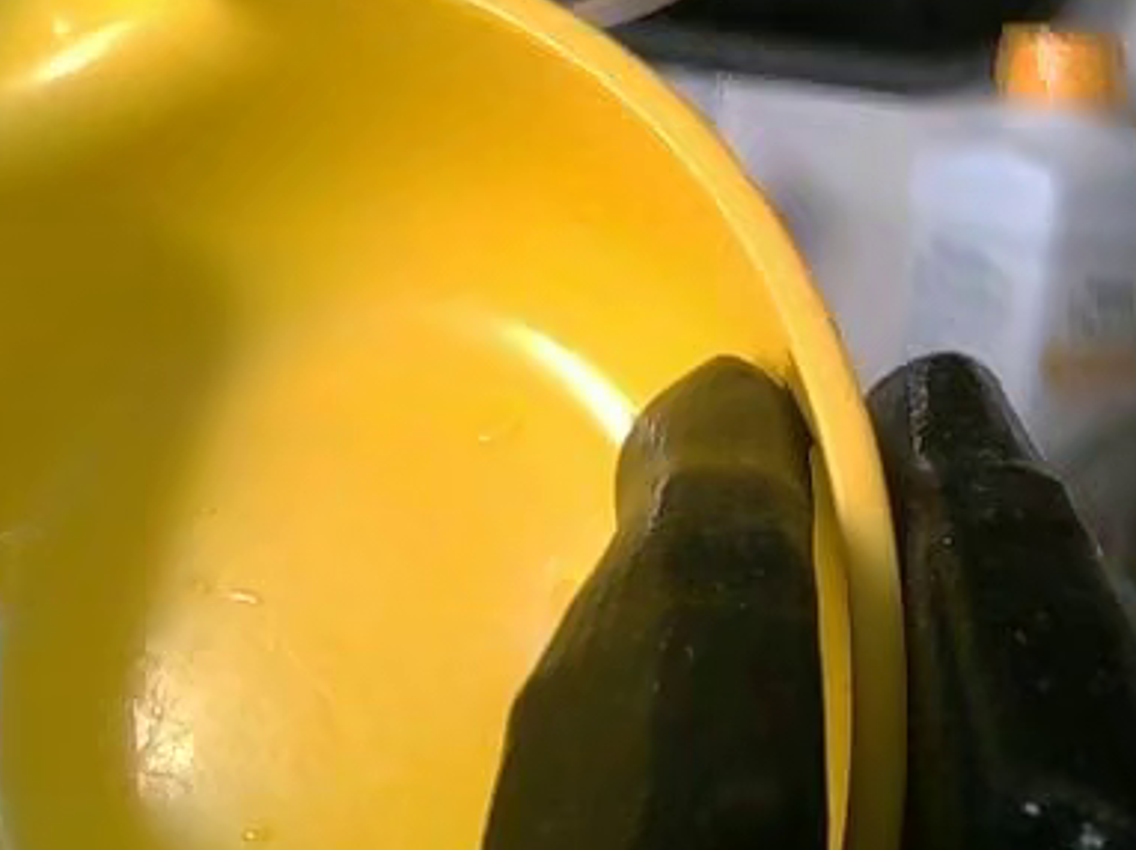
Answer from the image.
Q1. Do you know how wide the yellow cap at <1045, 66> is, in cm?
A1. 2.4 cm

